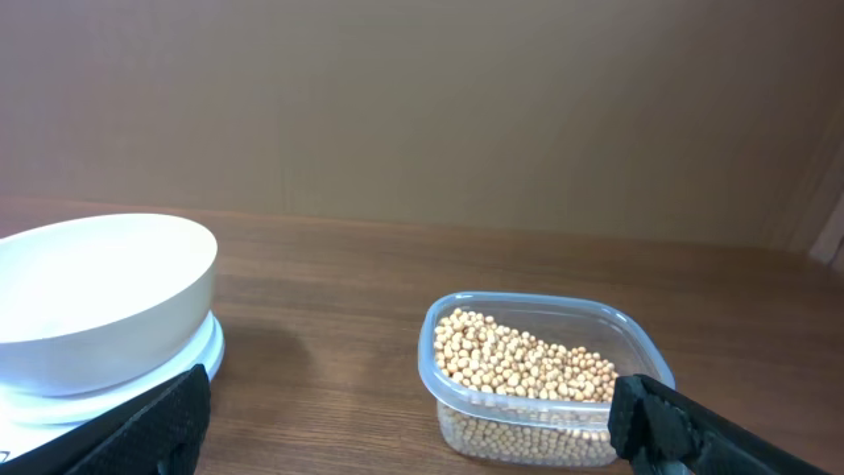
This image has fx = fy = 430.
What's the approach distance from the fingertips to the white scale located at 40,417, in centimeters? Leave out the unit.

11.7

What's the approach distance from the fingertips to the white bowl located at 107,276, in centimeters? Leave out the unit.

24.1

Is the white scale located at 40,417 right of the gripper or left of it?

left

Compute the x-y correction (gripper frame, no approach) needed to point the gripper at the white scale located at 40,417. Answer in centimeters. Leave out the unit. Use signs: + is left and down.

(23.2, 13.7)

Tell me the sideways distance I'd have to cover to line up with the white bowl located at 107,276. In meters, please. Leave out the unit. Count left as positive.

0.267

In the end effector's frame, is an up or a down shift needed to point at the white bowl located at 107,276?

down

